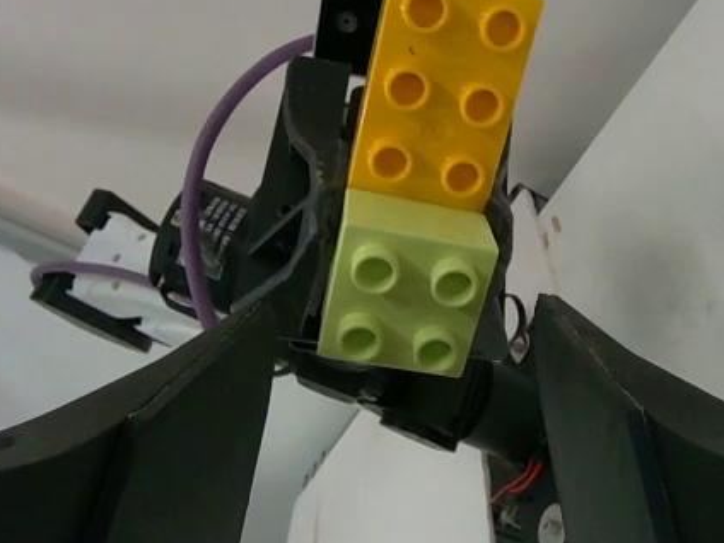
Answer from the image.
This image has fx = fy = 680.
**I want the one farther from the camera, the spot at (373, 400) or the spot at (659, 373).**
the spot at (373, 400)

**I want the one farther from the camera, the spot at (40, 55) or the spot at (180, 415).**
the spot at (40, 55)

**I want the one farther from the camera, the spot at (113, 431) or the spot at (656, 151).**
the spot at (656, 151)

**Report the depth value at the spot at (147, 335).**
0.546 meters

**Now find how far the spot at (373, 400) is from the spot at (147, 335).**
0.216 meters

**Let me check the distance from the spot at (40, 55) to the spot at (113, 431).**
0.677 meters

